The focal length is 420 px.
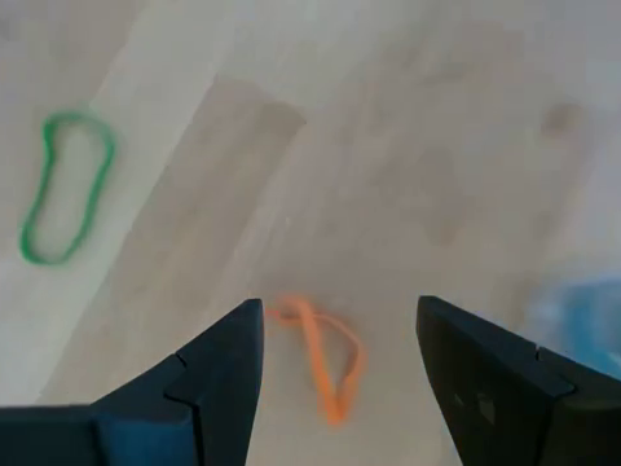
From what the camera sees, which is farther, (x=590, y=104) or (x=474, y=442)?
(x=590, y=104)

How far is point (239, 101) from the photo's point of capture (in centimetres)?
21.0

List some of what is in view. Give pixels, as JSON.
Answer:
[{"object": "orange rubber band", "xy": [322, 356]}, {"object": "green band", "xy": [65, 188]}]

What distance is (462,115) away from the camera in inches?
8.74

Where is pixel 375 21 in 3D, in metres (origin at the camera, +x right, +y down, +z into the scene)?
(0.034, -0.110, 0.220)

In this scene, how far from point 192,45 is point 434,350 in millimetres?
187

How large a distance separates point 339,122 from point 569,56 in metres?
0.13

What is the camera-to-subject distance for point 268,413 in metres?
0.20

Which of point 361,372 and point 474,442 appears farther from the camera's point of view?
point 361,372

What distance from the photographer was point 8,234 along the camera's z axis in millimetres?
195

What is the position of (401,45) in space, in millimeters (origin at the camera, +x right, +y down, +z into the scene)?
(48, -98, 220)

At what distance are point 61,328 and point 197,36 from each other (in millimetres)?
158

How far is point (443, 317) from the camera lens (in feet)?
0.30

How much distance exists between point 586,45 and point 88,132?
26.7 cm

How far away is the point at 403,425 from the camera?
0.21 metres

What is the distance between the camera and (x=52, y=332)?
195 mm

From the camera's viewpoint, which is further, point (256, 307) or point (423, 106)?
point (423, 106)

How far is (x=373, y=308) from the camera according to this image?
212 mm
